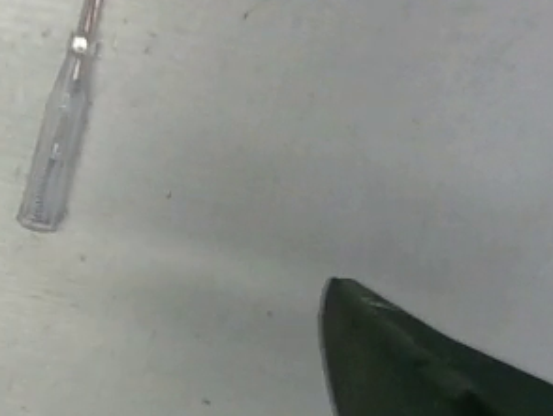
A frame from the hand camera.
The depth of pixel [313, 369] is 0.286 m.
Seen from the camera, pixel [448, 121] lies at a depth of 0.281 m.
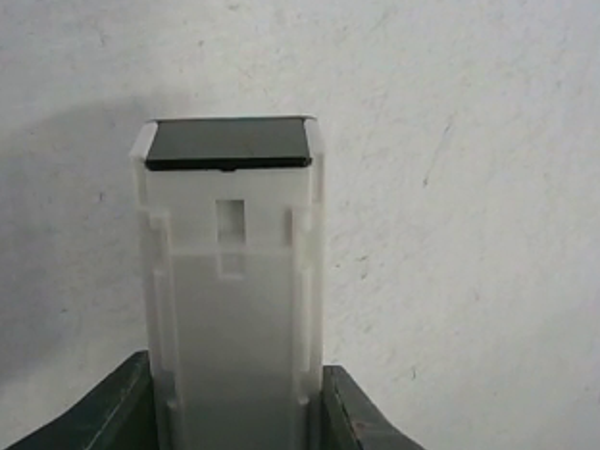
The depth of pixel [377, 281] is 0.237 m.
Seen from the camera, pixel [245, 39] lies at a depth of 0.184 m.
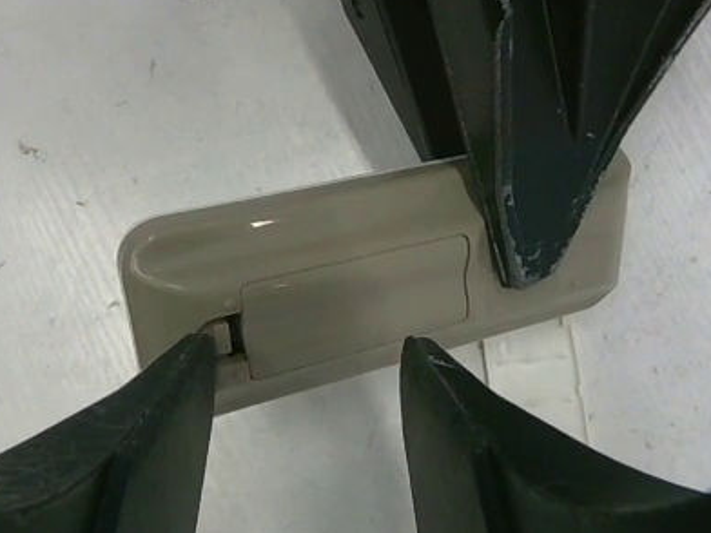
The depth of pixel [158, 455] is 0.094 m.
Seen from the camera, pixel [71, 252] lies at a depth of 0.225 m.
